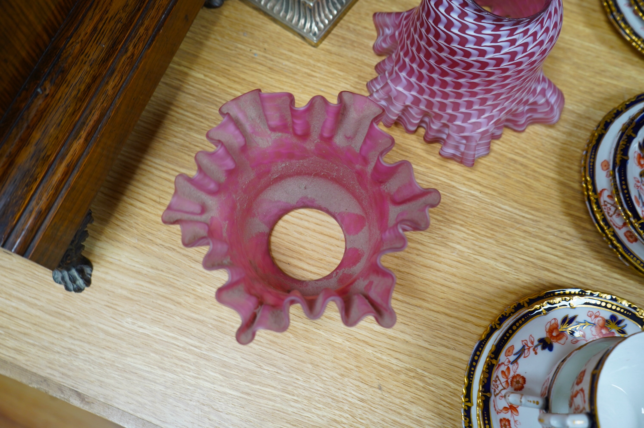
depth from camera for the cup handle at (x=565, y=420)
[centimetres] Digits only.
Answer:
29.5
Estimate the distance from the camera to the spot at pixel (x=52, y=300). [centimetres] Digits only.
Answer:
40.4
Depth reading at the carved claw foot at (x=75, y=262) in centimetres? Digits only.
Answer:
39.3
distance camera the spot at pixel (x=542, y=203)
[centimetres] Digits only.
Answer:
41.8
